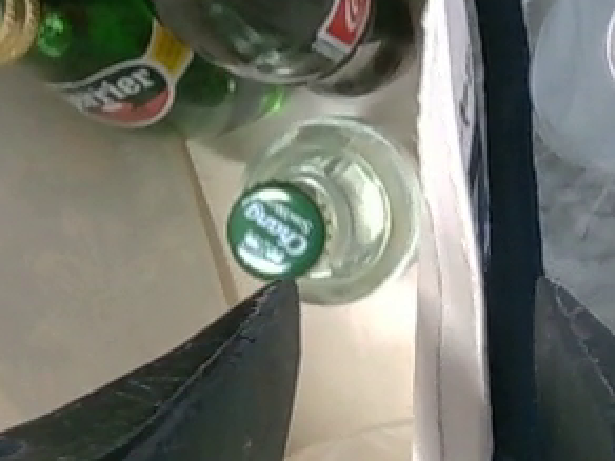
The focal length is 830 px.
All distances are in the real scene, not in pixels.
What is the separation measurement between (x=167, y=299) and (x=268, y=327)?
256 mm

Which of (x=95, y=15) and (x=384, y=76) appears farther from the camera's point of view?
(x=384, y=76)

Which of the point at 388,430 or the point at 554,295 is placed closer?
the point at 554,295

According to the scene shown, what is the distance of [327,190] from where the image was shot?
0.237 meters

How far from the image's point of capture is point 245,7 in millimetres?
209

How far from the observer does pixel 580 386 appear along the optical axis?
9.3 cm

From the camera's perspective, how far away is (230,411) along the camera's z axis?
0.350ft

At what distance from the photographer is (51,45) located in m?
0.243

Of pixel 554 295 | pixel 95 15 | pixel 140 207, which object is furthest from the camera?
pixel 140 207

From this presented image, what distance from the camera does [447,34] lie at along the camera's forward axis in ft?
0.426

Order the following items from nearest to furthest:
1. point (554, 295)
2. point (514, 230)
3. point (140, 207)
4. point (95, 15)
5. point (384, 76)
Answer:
point (554, 295) < point (514, 230) < point (95, 15) < point (384, 76) < point (140, 207)

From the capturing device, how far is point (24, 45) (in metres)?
0.230

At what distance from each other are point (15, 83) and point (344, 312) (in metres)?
0.170

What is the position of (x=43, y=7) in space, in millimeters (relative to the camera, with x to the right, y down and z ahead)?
(-71, -61, 238)

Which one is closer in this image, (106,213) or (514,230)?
(514,230)

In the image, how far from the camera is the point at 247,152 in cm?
39.8

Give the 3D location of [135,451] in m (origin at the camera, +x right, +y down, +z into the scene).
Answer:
(-0.015, 0.020, 0.080)

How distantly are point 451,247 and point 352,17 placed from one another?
0.452 feet

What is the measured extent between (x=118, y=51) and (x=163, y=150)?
130mm

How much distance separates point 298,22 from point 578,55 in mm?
77

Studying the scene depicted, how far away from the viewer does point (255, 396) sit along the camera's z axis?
0.119m

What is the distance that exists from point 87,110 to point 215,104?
56 millimetres

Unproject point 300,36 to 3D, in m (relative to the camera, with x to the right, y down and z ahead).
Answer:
(-0.002, -0.055, 0.234)
